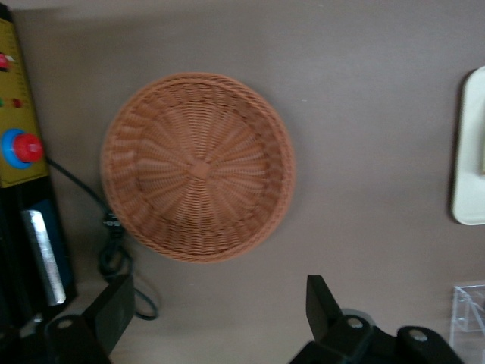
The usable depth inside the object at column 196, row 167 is 1.7 in.
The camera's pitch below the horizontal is 78 degrees.
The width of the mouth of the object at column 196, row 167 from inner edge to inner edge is 10.8 in.
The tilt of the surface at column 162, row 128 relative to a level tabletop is 3 degrees.
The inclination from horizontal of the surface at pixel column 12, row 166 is 90 degrees.
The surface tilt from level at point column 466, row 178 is 1 degree.
